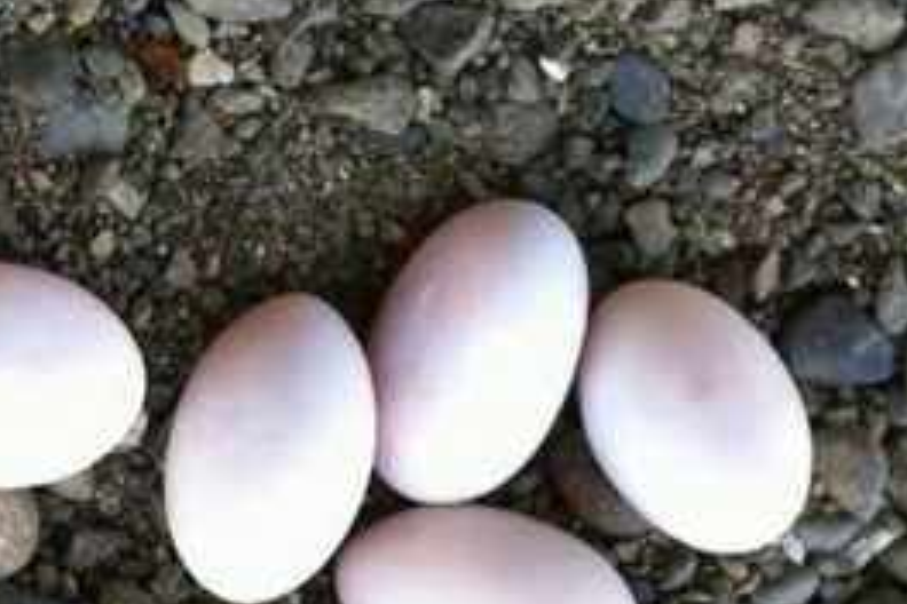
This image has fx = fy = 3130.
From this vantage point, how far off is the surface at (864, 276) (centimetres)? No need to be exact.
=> approx. 22 cm
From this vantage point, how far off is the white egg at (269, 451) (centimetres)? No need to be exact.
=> approx. 20 cm
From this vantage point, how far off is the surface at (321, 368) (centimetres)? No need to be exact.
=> approx. 21 cm
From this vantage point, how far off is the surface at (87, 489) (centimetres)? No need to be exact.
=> approx. 22 cm
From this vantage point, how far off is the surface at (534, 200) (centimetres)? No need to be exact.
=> approx. 22 cm
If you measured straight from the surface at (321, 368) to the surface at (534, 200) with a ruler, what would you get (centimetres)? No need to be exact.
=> approx. 2 cm
